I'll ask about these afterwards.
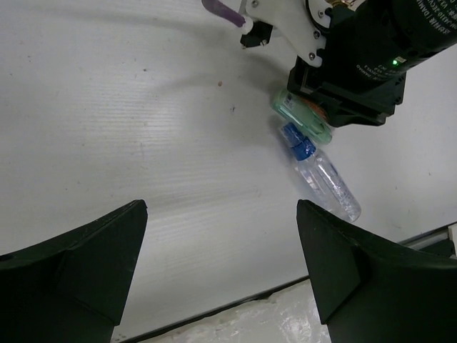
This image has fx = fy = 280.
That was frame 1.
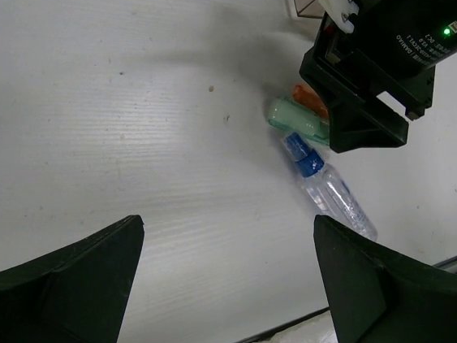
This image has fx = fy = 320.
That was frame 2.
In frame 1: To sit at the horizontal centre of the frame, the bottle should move left.
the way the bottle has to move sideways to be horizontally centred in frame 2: left.
